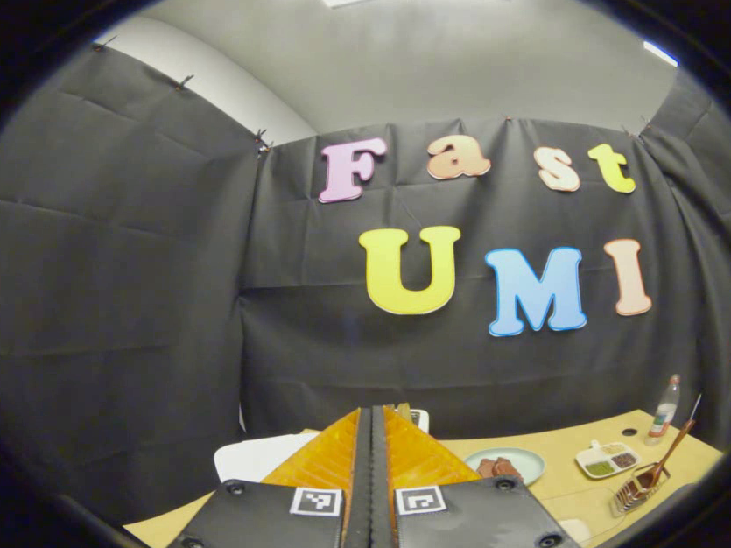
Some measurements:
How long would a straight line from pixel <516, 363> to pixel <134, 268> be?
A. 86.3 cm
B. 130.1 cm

B.

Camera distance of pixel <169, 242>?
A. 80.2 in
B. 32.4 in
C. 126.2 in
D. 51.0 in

B.

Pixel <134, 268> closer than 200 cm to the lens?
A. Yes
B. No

A.

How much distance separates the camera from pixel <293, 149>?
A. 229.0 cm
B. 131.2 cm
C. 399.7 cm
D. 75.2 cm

B.

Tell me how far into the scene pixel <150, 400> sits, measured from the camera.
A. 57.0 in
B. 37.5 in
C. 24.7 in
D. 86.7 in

C.

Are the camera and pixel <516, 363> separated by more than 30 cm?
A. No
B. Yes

B.

